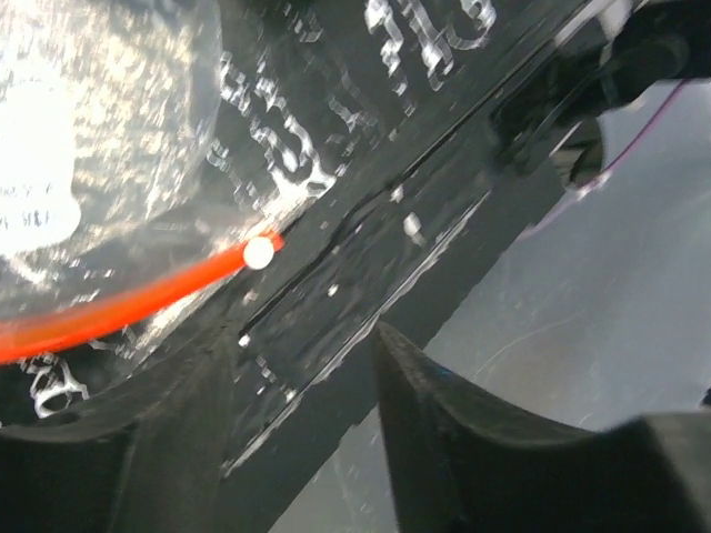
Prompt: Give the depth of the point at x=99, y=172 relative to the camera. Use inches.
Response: Around 10.7 in

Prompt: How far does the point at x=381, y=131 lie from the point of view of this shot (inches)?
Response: Around 15.1 in

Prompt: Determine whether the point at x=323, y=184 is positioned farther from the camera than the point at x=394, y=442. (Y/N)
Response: Y

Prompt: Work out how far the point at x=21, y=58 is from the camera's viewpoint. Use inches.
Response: Around 9.8 in

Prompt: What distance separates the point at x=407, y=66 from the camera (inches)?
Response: Around 15.6 in

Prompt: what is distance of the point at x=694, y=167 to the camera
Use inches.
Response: Around 25.5 in

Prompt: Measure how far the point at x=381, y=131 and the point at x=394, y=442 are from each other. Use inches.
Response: Around 12.3 in

